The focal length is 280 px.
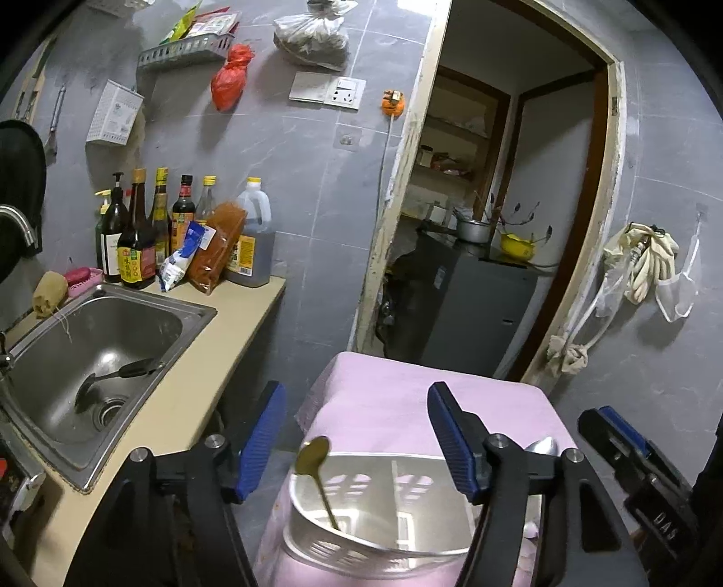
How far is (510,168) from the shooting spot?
148.7 cm

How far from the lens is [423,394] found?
0.423m

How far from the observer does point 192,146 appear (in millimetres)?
539

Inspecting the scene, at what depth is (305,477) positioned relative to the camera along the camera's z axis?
13.9 centimetres

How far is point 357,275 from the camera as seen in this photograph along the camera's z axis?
2.356ft

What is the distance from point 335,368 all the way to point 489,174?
1.880 metres

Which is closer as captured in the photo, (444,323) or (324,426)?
(324,426)

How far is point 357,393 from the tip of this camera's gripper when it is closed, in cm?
27.9

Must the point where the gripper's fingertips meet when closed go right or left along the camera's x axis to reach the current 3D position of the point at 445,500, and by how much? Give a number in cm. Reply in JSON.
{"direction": "right", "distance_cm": 7.8}

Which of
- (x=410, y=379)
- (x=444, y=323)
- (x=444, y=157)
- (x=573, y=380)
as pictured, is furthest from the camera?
(x=444, y=157)

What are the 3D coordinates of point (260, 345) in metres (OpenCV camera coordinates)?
(-0.294, 0.094, 0.802)

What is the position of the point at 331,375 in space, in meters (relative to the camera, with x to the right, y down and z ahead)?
(-0.042, 0.098, 0.439)

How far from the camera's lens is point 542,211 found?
3.835 feet

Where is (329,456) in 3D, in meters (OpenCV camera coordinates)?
(-0.018, 0.091, 0.163)

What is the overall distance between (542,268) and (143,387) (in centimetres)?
152.1

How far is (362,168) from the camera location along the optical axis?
597 mm

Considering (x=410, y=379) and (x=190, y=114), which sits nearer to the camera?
(x=410, y=379)

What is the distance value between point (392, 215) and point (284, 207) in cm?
26.7

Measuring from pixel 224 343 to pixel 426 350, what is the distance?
0.996 meters

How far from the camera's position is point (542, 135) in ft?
3.639

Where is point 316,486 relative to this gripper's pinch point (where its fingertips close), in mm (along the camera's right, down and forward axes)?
(-25, 71, 17)

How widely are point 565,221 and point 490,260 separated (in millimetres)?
466

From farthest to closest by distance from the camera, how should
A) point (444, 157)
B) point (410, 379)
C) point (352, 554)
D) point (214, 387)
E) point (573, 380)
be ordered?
point (444, 157)
point (573, 380)
point (410, 379)
point (214, 387)
point (352, 554)

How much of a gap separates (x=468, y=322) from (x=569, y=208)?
0.764 meters

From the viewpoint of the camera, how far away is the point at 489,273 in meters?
1.096

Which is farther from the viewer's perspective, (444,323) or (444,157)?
(444,157)

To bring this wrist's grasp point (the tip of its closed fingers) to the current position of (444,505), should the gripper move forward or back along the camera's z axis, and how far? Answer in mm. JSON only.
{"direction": "forward", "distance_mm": 70}
